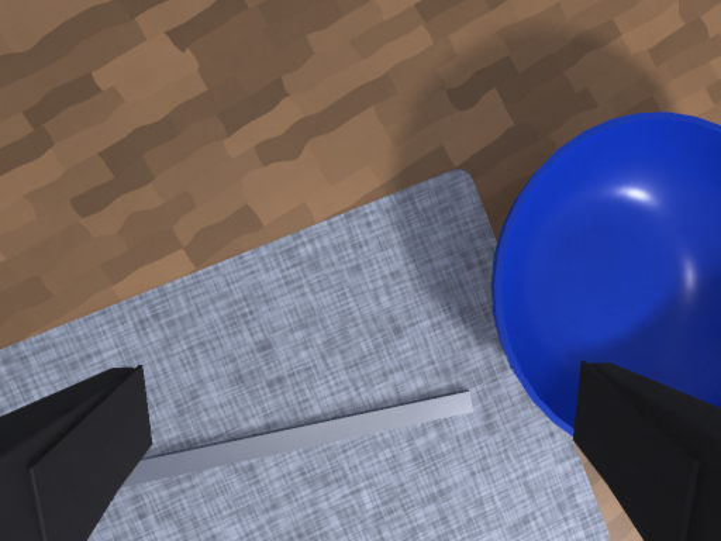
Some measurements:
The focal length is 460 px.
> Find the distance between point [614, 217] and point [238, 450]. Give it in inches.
8.7
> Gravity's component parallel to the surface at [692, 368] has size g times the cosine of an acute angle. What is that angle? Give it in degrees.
46
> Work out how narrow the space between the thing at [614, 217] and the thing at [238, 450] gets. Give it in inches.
1.2
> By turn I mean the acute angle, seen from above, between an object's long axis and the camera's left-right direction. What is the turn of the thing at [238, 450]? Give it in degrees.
10
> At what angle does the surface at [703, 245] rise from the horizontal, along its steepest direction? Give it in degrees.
40
